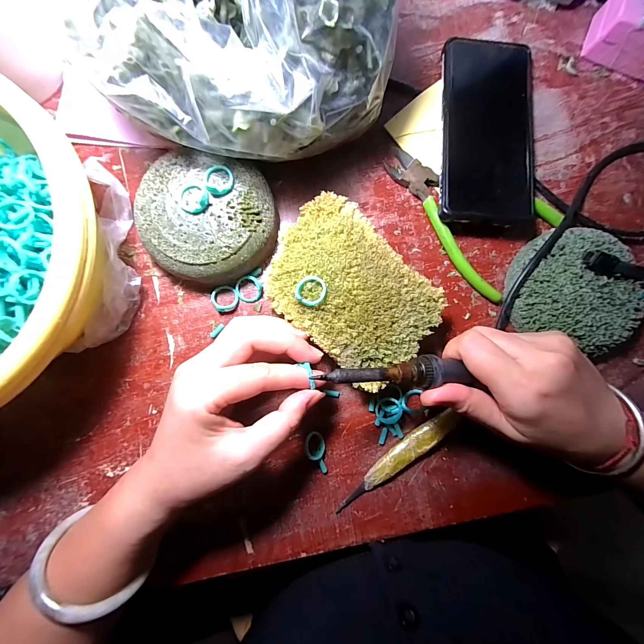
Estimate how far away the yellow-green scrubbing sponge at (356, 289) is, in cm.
23.6
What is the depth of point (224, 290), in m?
0.247
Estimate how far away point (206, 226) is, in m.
0.218
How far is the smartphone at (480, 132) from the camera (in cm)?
25.1
